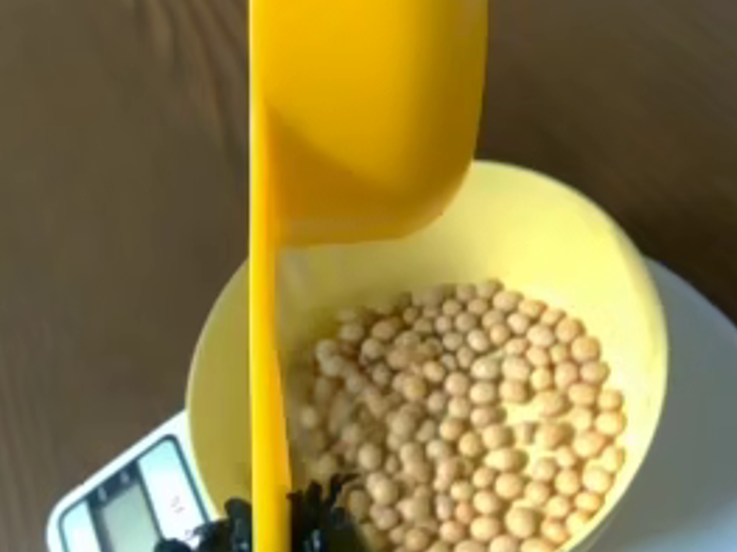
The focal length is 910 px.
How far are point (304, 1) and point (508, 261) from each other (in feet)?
0.54

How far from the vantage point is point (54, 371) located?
37.1cm

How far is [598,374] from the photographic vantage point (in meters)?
0.25

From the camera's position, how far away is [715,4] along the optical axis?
0.36 meters

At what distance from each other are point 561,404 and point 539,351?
1.7cm

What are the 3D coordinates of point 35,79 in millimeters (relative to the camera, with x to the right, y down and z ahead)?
(-186, -109, 486)

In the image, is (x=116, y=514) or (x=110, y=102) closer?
(x=116, y=514)

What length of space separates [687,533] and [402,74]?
0.16 metres

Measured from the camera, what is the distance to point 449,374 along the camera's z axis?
10.15 inches

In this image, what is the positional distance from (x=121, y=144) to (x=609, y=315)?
10.76 inches

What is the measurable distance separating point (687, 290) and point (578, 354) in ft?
0.12

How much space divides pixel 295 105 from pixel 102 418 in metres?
0.27

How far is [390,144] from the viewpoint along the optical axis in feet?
0.38

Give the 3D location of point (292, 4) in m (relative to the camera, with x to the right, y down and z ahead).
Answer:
(-0.009, -0.033, 0.109)

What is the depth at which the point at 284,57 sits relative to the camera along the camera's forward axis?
0.357ft

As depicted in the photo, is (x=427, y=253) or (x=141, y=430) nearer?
(x=427, y=253)

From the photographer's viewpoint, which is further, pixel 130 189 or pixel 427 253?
pixel 130 189

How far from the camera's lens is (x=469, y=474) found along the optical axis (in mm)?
242

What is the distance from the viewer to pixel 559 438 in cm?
24.1

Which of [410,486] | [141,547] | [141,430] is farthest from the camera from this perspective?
[141,430]

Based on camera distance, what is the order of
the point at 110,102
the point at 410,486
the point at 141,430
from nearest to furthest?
1. the point at 410,486
2. the point at 141,430
3. the point at 110,102

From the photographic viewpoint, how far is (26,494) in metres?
0.34

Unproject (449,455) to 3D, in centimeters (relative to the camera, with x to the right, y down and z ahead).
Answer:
(2.1, 4.7, 24.5)
